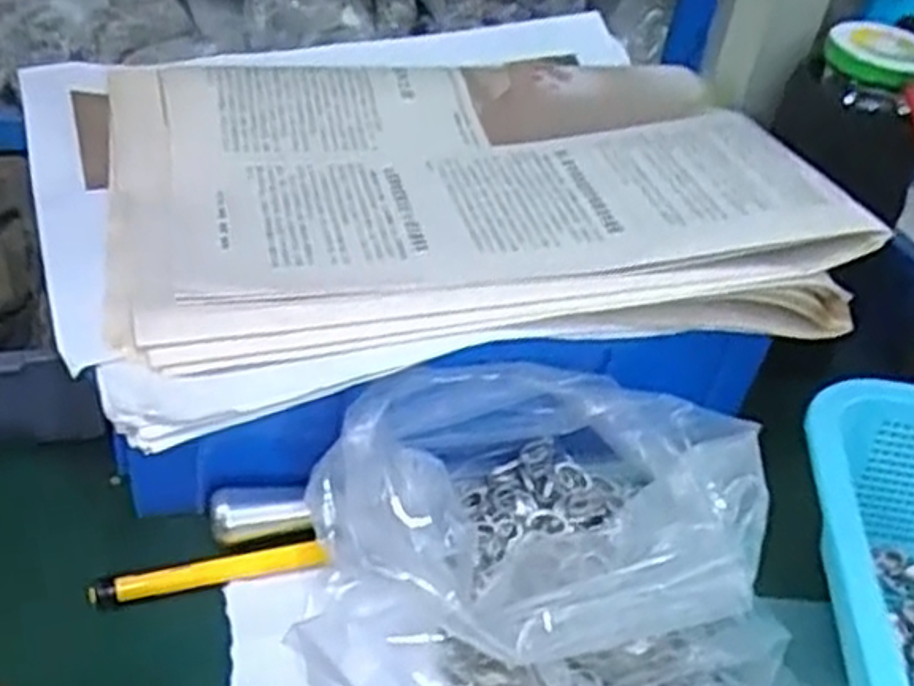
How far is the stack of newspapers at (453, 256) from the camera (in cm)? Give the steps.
Edge pixels: (61, 359), (889, 228)
Actual size ~ 35.5 cm
Size in pixels = sqrt((889 - 61)**2 + (359 - 228)**2) = 838 px
Focal length ~ 1040 px
Depth = focal length * actual size / size in pixels = 1040 * 35.5 / 838 = 44.1 cm
